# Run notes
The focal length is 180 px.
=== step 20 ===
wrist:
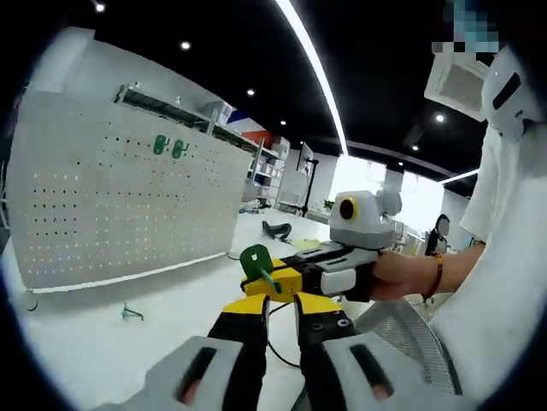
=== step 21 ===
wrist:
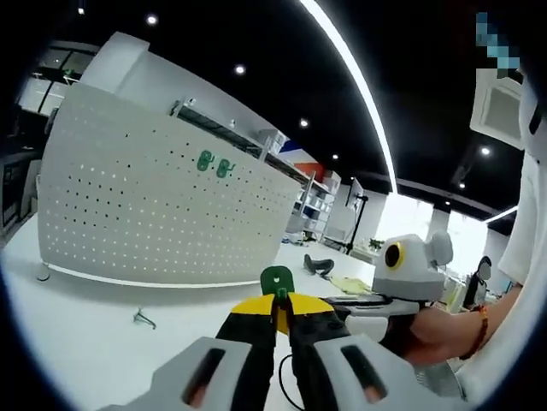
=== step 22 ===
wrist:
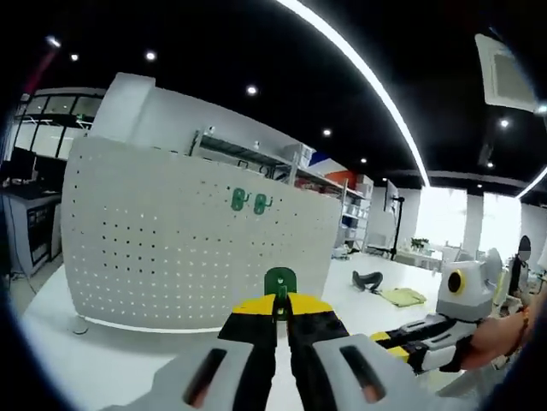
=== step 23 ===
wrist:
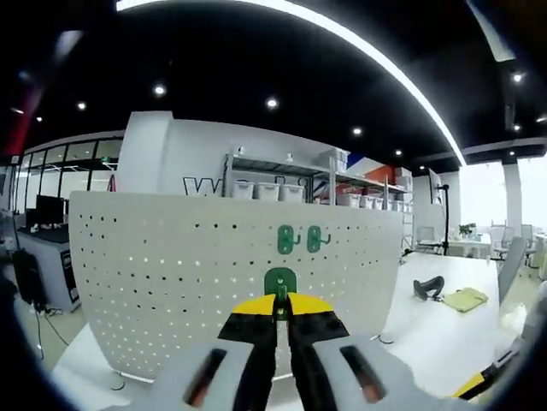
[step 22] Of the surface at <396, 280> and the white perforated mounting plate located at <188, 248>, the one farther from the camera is the surface at <396, 280>.
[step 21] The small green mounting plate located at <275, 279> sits 13.4 centimetres from the camera.
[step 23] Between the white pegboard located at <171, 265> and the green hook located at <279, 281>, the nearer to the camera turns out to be the green hook.
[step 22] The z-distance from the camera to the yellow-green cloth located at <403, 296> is 64.1 centimetres.
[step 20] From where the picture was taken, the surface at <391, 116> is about 269.6 centimetres away.
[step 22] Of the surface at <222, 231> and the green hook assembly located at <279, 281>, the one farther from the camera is the surface at <222, 231>.
